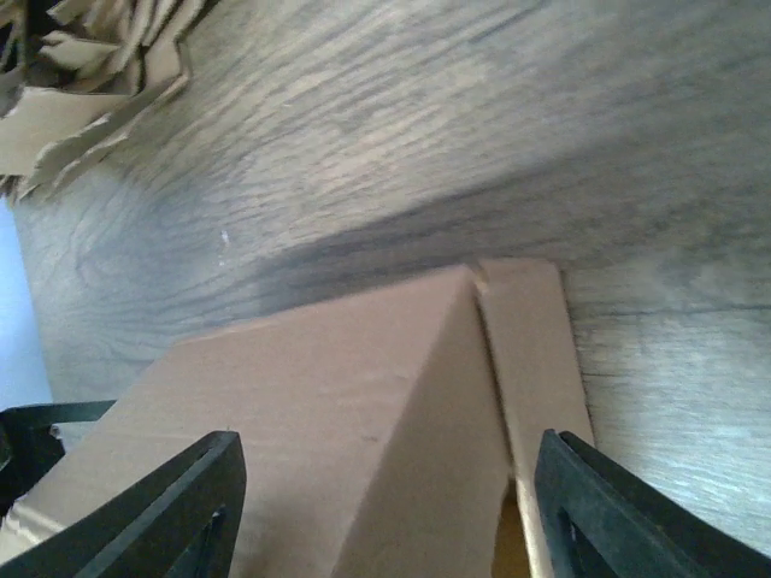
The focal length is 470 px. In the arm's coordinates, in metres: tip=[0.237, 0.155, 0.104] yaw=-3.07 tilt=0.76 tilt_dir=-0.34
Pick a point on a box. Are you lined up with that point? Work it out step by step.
Box: at (392, 408)
Where the gripper would land, going straight down: (390, 458)
Offset right in the image: about -0.005 m
Offset up in the image: about 0.007 m
Image right, in the arm's axes = (cos(yaw), sin(yaw)) = (cos(-3.07), sin(-3.07)) = (-0.997, -0.072)
Image up, in the arm's axes = (-sin(yaw), cos(yaw)) = (0.072, -0.997)
Move = offset right * image right + offset up * image up = -0.005 * (-0.997, -0.072) + 0.007 * (0.072, -0.997) = (0.005, -0.007) m
Goal = tip + move = (0.237, 0.155) + (0.005, -0.007) = (0.242, 0.148) m
Distance to move = sqrt(0.005^2 + (-0.007)^2) = 0.009 m
Lined up (within 0.02 m)? 0.009 < 0.02, so yes
